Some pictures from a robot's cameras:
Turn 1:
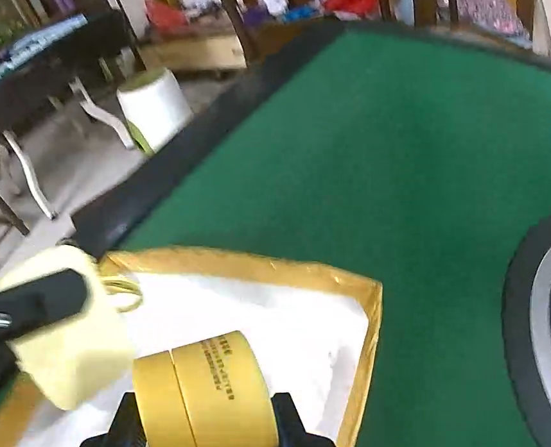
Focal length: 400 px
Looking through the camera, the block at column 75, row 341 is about 5.2 in away.
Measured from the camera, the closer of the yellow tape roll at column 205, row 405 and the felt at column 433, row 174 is the yellow tape roll.
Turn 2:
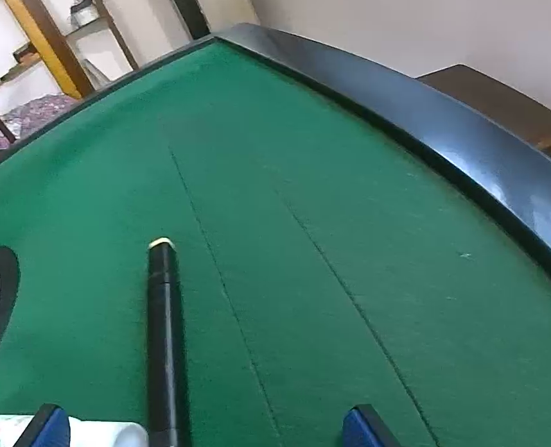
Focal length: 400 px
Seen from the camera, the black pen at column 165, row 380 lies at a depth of 5.4 in.
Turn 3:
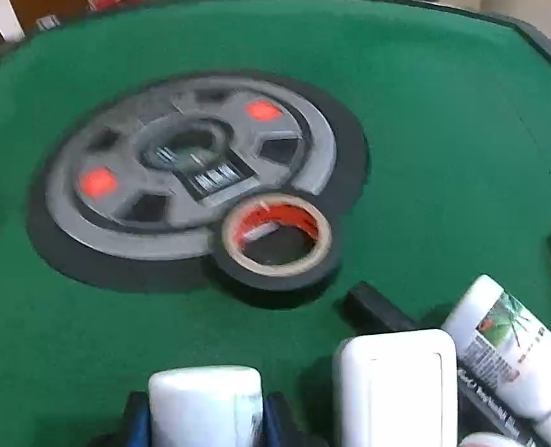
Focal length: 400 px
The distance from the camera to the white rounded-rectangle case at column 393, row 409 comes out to 4.0 in.
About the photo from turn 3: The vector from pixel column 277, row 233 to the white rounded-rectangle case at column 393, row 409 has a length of 4.3 in.
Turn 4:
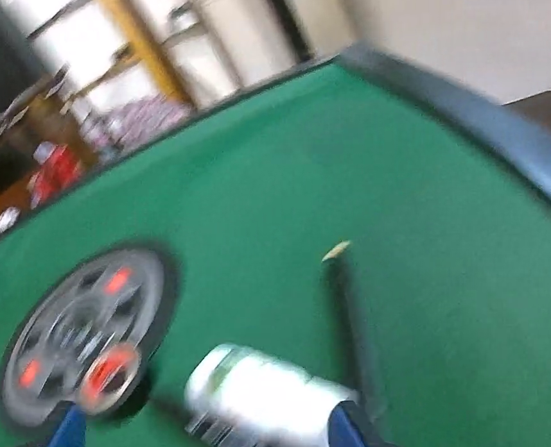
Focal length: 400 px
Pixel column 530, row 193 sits 9.5 in from the camera.
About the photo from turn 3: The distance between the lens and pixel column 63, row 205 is 8.8 in.
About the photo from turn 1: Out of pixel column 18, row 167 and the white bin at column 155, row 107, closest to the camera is the white bin at column 155, row 107.
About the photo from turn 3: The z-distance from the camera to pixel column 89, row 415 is 5.3 in.
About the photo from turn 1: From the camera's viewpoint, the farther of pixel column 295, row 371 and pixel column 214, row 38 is pixel column 214, row 38.
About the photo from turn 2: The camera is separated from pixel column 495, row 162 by 7.4 in.
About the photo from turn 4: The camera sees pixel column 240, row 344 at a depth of 9.3 in.
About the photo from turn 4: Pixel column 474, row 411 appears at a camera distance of 6.0 in.
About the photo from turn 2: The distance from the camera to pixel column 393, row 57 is 48.2 in.
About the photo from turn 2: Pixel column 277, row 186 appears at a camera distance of 9.2 in.
